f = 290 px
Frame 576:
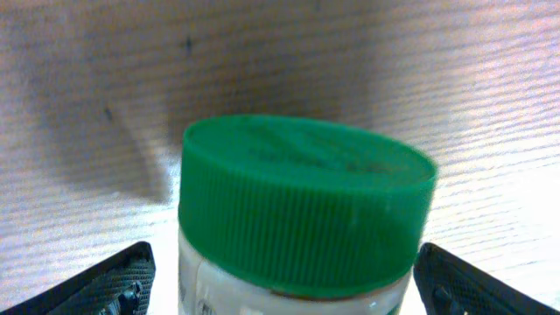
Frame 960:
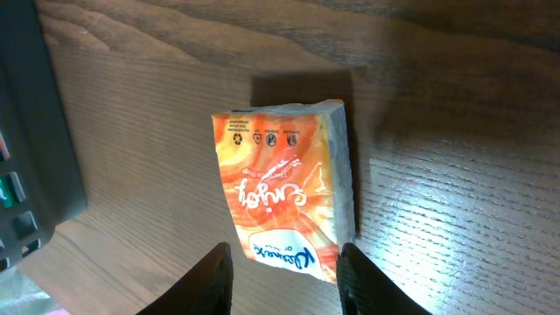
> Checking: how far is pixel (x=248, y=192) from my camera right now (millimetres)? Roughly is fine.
Depth: 117 mm.
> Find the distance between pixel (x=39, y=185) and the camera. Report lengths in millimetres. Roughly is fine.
Its depth is about 227 mm.
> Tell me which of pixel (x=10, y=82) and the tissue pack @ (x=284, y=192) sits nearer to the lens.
That's the tissue pack @ (x=284, y=192).
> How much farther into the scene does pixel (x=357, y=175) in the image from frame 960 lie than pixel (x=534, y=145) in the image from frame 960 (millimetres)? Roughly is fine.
About 35 mm.
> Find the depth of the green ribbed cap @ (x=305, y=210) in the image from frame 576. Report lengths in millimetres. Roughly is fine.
Estimated at 65 mm.
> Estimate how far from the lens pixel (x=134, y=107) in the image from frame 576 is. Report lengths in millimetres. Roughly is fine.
Looks like 101 mm.
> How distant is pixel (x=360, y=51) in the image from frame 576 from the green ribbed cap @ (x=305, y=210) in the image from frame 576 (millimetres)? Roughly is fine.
Best guess: 70 mm.
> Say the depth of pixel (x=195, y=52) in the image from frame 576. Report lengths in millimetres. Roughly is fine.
Maybe 98 mm.
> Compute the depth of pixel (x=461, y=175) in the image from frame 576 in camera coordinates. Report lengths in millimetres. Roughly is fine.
130 mm or so.
